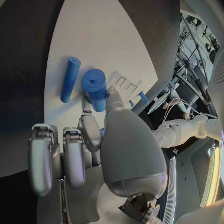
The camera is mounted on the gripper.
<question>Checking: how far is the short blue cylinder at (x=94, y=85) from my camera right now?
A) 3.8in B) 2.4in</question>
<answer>A</answer>
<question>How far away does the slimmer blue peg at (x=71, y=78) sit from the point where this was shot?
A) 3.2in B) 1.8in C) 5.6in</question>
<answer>A</answer>
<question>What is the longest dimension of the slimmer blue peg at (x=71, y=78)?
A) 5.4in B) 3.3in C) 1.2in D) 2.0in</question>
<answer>D</answer>
